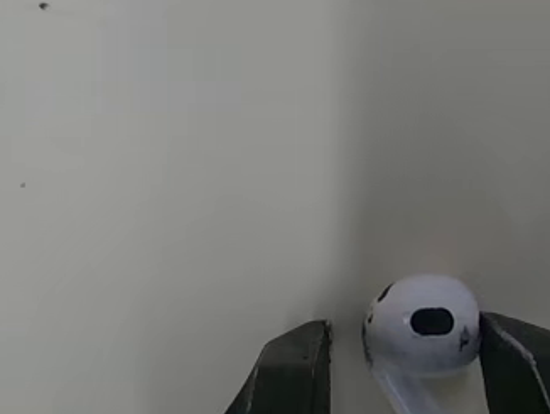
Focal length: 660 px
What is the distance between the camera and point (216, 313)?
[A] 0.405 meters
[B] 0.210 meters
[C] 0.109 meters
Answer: [C]
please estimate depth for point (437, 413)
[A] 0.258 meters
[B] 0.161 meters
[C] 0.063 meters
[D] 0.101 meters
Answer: [D]
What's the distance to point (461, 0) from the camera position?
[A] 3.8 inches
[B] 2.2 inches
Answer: [A]
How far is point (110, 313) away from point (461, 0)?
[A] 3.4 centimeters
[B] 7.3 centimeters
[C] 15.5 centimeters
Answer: [B]
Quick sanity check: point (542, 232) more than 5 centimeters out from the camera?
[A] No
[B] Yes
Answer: [B]
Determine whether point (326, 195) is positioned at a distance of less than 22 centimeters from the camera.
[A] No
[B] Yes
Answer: [B]
